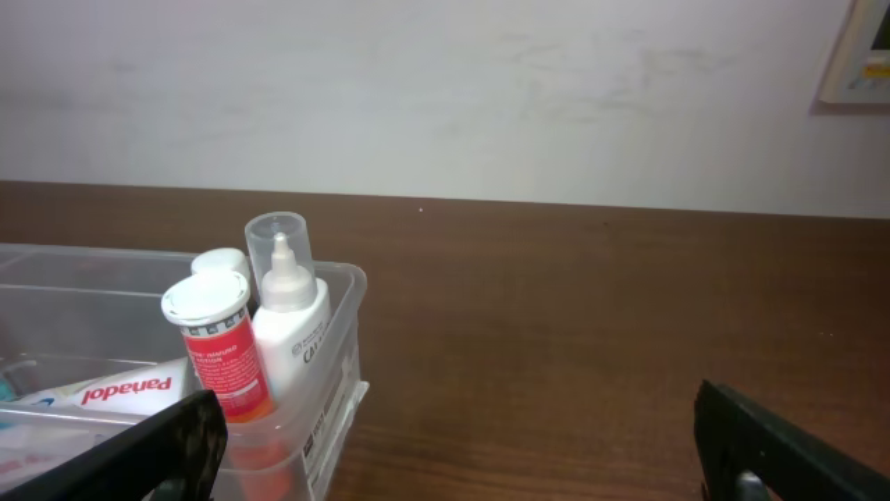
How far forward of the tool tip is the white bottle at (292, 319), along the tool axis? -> 12.8 cm
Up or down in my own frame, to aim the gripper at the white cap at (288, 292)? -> down
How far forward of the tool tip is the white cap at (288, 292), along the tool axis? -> 13.3 cm
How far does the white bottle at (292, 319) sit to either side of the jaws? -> left: 7.9 cm
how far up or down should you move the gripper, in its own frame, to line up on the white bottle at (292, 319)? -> down: 6.1 cm
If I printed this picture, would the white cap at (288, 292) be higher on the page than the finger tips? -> yes
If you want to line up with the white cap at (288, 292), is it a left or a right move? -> left
